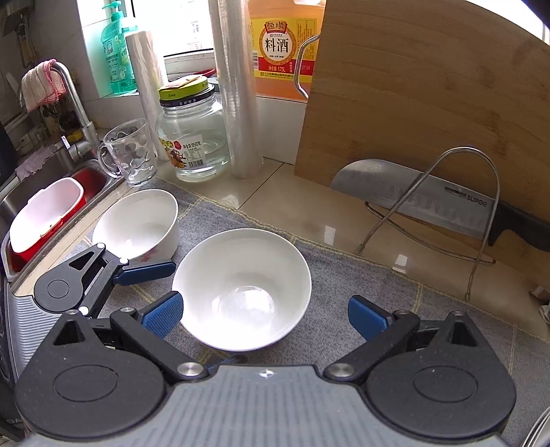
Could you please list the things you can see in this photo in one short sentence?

I can see white bowls, a glass jar, a glass mug, a wooden board, a wire rack, a teal bottle, a faucet, a sink and a gripper.

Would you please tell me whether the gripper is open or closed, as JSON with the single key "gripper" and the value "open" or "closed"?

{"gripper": "open"}

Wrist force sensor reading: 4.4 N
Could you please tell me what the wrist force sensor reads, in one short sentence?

The wrist force sensor reads 4.4 N.

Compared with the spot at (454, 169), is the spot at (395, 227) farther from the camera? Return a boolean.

true

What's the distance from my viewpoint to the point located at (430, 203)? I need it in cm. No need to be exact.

21cm

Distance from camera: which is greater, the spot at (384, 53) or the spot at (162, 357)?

the spot at (384, 53)

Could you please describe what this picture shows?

A gripper with blue-tipped fingers is held over a kitchen counter with white bowls, a glass jar, a glass mug and a wooden board, next to a sink.

